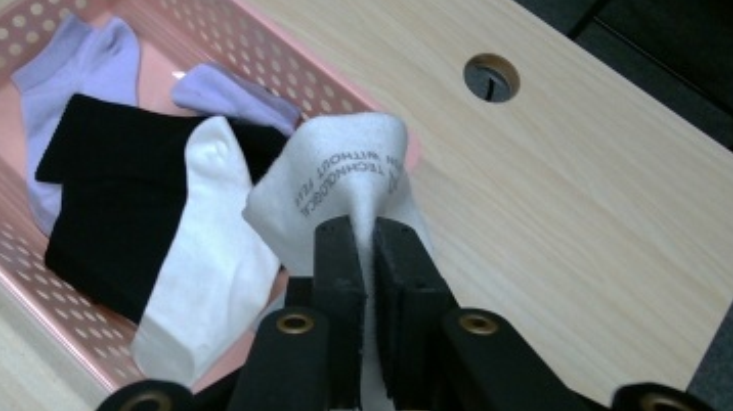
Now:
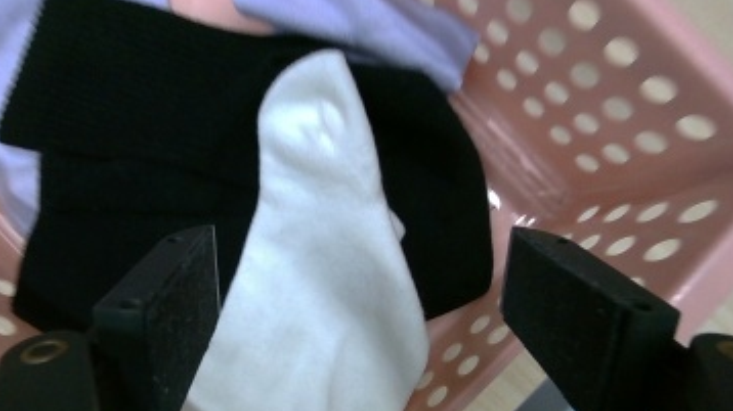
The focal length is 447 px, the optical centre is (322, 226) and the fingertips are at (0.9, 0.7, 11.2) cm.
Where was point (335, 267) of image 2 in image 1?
[230, 230]
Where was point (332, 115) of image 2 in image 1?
[222, 146]
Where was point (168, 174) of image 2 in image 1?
[136, 184]
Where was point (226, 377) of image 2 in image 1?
[169, 298]
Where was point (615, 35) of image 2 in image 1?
[342, 98]
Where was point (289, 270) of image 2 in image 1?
[205, 234]
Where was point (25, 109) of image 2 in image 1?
[54, 160]
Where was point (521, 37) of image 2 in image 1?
[316, 106]
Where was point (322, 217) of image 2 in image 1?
[222, 202]
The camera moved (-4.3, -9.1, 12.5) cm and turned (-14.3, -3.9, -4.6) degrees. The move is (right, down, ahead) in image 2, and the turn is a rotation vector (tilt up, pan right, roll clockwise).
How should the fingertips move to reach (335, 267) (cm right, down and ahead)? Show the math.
Same point in image 1: (230, 230)
Lens distortion: small
With the camera's turn undone = (230, 230) rotated by (14.3, 3.9, 4.6) degrees = (264, 111)
Disparity in y = 111 - 267 = -156 px
Pixels from centre = 111 - 226 = -115 px
Depth = (focal length * move down - pixels from centre * move ahead) / disparity = (447 * (-9.1) - (-115) * 12.5) / (-156) = (-4067.7 - (-1437.5)) / (-156) = -2630.2 / (-156) = 16.9 cm
Right of the camera = (x - centre x) * depth / focal length = (335 - 322) * 16.9 / 447 = 0.5 cm
Down from the camera = (y - centre y) * depth / focal length = (267 - 226) * 16.9 / 447 = 1.6 cm
Offset = (right, down, depth) - fingertips = (0.5, 1.6, 16.9) - (0.9, 0.7, 11.2) = (-0.4, 0.9, 5.7) cm
Between the fingers? no
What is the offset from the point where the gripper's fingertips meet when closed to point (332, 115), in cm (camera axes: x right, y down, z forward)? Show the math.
Same point in image 1: (222, 146)
Lens distortion: small
With the camera's turn undone = (222, 146) rotated by (14.3, 3.9, 4.6) degrees = (259, 17)
Disparity in y = 17 - 115 = -98 px
Pixels from centre = 17 - 226 = -209 px
Depth = (focal length * move down - pixels from centre * move ahead) / disparity = (447 * (-9.1) - (-209) * 12.5) / (-98) = (-4067.7 - (-2612.5)) / (-98) = -1455.2 / (-98) = 14.8 cm
Right of the camera = (x - centre x) * depth / focal length = (332 - 322) * 14.8 / 447 = 0.3 cm
Down from the camera = (y - centre y) * depth / focal length = (115 - 226) * 14.8 / 447 = -3.7 cm
Offset = (right, down, depth) - fingertips = (0.3, -3.7, 14.8) - (0.9, 0.7, 11.2) = (-0.6, -4.4, 3.6) cm
Between the fingers? no
